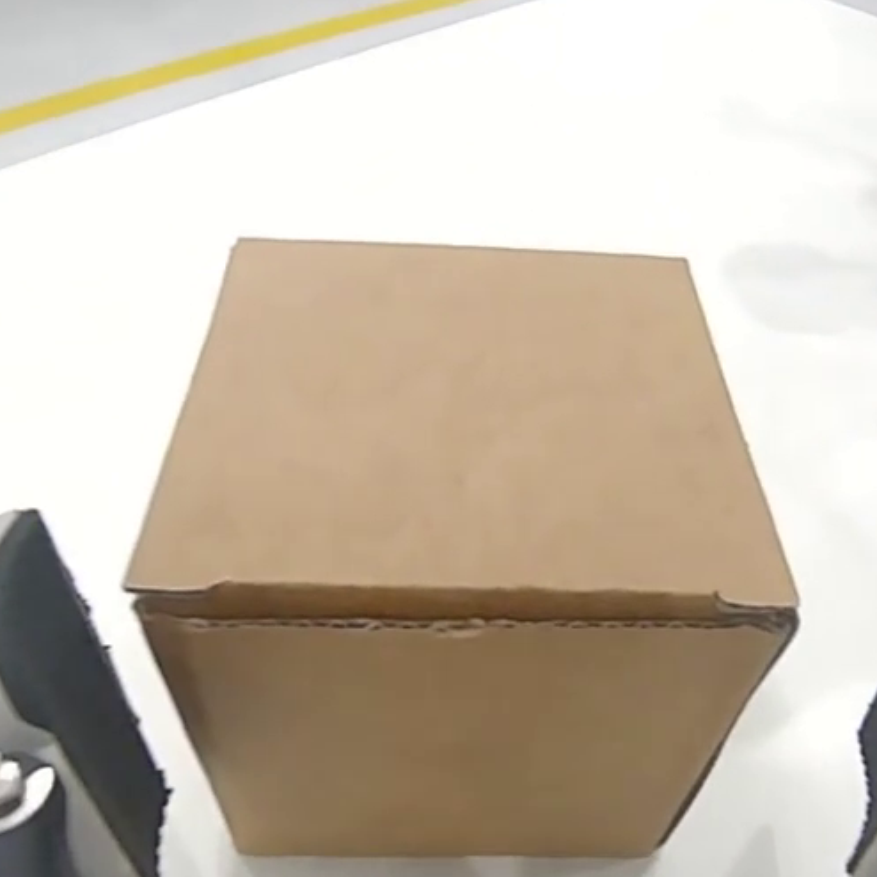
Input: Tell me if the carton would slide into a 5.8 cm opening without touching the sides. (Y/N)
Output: N
